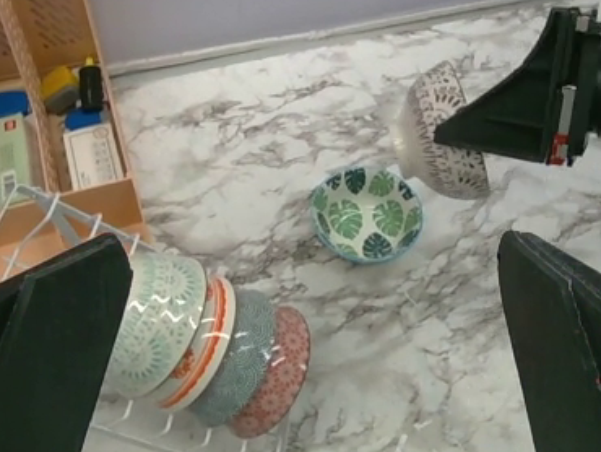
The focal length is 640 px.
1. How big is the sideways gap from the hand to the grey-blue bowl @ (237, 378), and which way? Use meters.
0.073 left
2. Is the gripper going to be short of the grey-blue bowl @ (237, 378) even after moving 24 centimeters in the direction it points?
no
